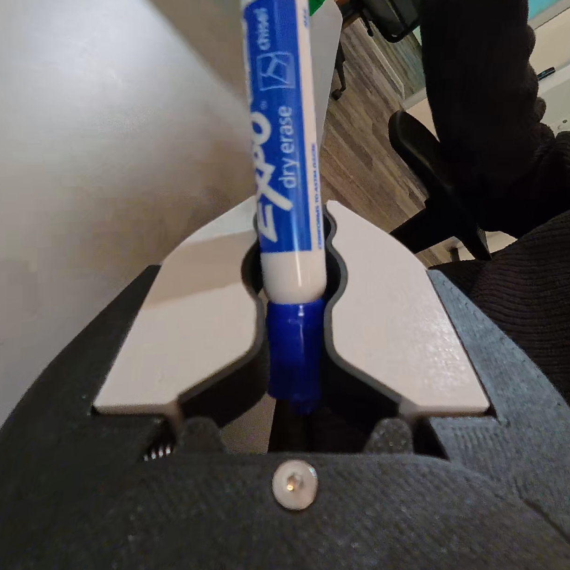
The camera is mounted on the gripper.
the blue label at <283, 122> further than 5 inches from cam
No

Is the black office chair at <434, 170> or is the black sleeve at <480, 63> the farther one from the camera?
The black office chair

Give me the depth of pixel <474, 119>. A rough figure will do.
15 inches

Next, the distance between the blue label at <283, 122> and pixel <474, 119>. A rough figure will do.
16 inches

i need the depth for pixel <179, 166>
A rough figure will do.
7 inches

Give the range difference of pixel <38, 236> relative to pixel <270, 169>. A rough figure will do.
2 inches

